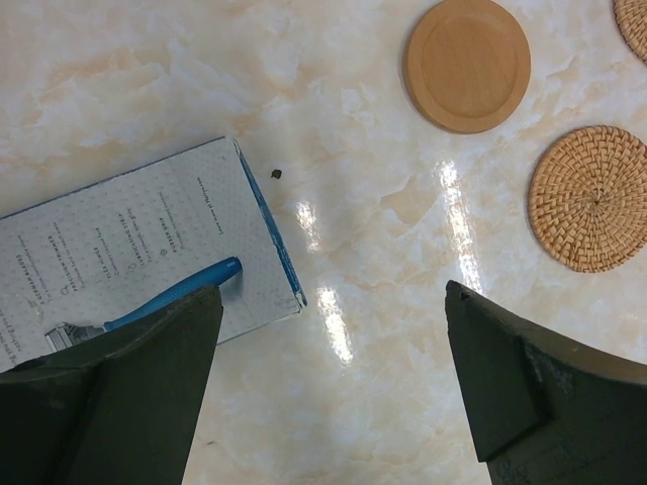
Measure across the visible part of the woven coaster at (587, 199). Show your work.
True span ≈ 10.6 cm
Opposite edges: (587, 127), (587, 272)
Span in the image = 272 - 127 = 145 px
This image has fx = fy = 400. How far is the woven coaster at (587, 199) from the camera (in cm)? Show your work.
Distance from the camera = focal length · true span / span in the image = 400 · 10.6 / 145 = 29.2 cm
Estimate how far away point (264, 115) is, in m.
0.258
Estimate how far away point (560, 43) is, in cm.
27.9
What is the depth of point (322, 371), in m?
0.280
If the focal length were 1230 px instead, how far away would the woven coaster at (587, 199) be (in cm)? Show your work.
Distance from the camera = focal length · true span / span in the image = 1230 · 10.6 / 145 = 89.9 cm
